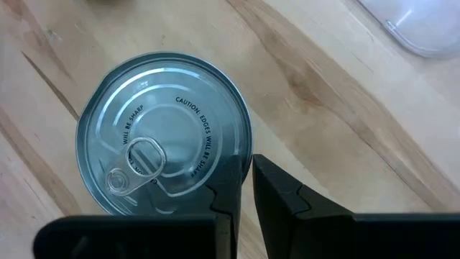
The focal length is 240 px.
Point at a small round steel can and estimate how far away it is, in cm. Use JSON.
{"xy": [163, 128], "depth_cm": 12.4}
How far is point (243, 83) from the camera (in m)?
0.144
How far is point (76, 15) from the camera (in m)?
0.154
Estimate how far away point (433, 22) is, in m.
0.138
